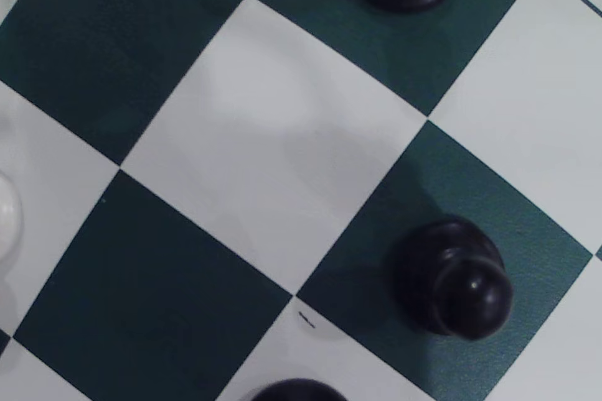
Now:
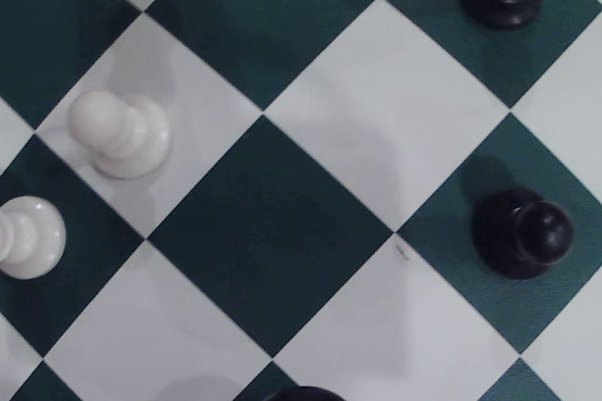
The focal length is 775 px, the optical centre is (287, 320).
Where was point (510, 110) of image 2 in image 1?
[427, 117]
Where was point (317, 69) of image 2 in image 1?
[176, 104]
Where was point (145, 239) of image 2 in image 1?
[12, 337]
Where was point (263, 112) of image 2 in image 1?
[120, 166]
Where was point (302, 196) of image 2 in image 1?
[177, 264]
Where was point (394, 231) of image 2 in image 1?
[293, 294]
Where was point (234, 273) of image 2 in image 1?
[114, 365]
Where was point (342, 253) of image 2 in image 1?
[235, 328]
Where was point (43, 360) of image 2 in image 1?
out of view
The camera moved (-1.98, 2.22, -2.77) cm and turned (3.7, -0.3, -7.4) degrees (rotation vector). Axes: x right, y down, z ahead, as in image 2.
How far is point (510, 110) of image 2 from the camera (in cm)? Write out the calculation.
Same point in image 1: (427, 117)
Lens distortion: too large to triangulate
Depth by eye ≈ 15.0 cm
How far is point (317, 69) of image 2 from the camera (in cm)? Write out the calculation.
Same point in image 1: (176, 104)
Lens distortion: too large to triangulate
Depth by eye ≈ 15.4 cm
